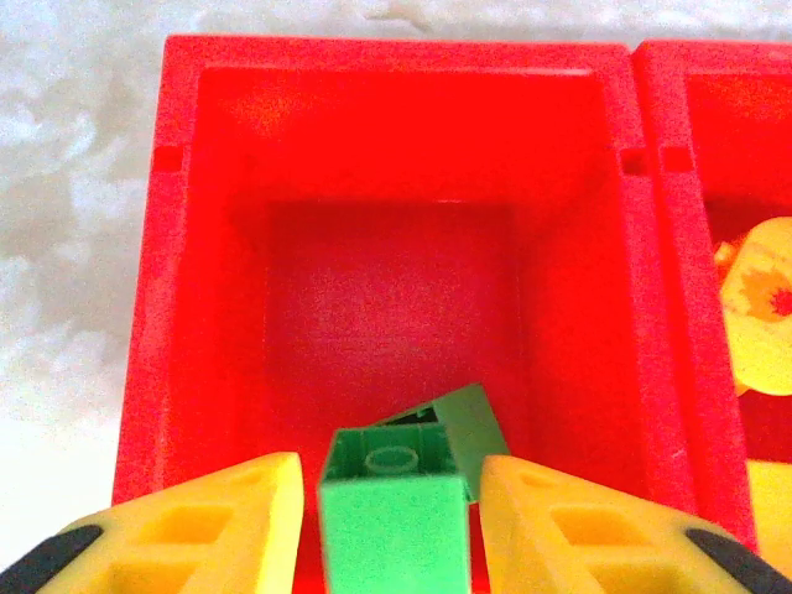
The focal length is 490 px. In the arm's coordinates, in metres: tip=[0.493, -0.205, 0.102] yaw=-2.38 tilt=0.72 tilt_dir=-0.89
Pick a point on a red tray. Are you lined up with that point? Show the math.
Red tray: pixel (187, 311)
Spot straight below the gripper: (391, 478)
Offset right in the picture ≈ -0.047 m
Offset up in the picture ≈ 0.035 m
Picture right, in the arm's axes = (cos(yaw), sin(yaw)) = (cos(-2.38), sin(-2.38)) = (-0.724, -0.690)
Picture up, in the arm's axes = (-sin(yaw), cos(yaw)) = (0.690, -0.724)
Move = offset right × picture right + offset up × picture up = -0.047 × (-0.724, -0.690) + 0.035 × (0.690, -0.724) = (0.058, 0.007) m
Target = tip + move = (0.493, -0.205) + (0.058, 0.007) = (0.551, -0.198) m
Distance to move = √(0.058² + 0.007²) = 0.058 m
Lined up (within 0.02 m)? 0.058 ≥ 0.02, so no
